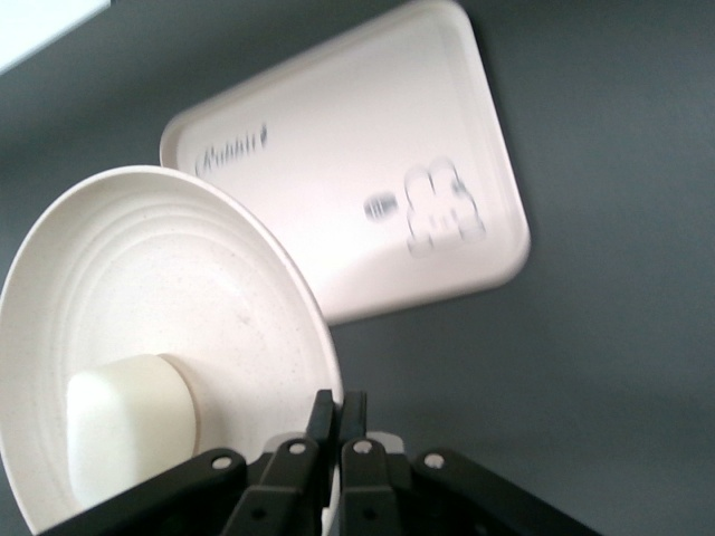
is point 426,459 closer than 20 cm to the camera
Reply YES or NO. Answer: YES
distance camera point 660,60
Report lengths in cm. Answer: 28.0
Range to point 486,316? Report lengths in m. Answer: 0.316
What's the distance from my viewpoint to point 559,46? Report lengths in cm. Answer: 30.1
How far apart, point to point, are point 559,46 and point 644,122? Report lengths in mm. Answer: 79
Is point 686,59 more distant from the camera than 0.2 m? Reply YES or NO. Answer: YES
